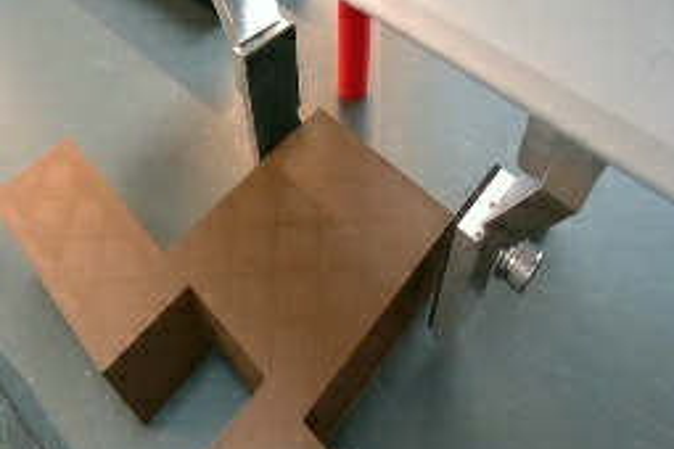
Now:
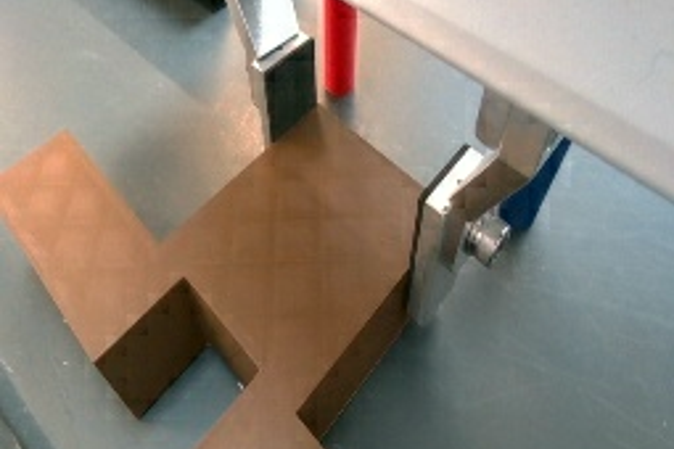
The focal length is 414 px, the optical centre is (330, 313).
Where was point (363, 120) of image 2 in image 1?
[376, 126]
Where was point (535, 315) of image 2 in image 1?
[554, 318]
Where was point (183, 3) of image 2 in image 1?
[194, 11]
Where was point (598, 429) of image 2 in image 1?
[621, 432]
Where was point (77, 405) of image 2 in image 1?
[99, 415]
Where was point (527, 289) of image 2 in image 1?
[545, 292]
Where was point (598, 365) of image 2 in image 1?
[619, 368]
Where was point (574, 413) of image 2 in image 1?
[596, 416]
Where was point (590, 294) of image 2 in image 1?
[609, 296]
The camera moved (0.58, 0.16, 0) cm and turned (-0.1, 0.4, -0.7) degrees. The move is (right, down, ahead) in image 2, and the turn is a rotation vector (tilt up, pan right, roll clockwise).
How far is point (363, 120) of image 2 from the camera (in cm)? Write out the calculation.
In image 1: (376, 126)
Lens distortion: small, but non-square pixels can throw off triangulation
Estimated depth ≈ 19.3 cm
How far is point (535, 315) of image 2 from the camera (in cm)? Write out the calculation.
In image 1: (554, 318)
Lens distortion: small
Corrected for the turn = (554, 318) rotated by (0.1, -0.4, 0.7) degrees = (550, 320)
Shift in x = 550 - 535 = 15 px
Pixels from centre = 550 - 330 = 220 px
Depth = (focal length · move right - pixels from centre · move ahead) / shift = (414 · 0.58 - 220 · 0) / 15 = (240.12 - 0) / 15 = 240.12 / 15 = 16.0 cm
